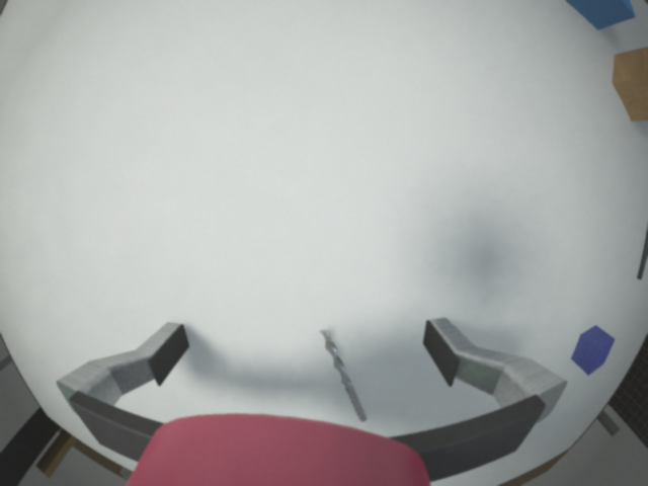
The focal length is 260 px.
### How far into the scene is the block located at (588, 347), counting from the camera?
It's 9.9cm away.

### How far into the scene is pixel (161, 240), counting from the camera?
It's 9.2cm away.

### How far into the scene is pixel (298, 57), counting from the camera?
It's 7.4cm away.

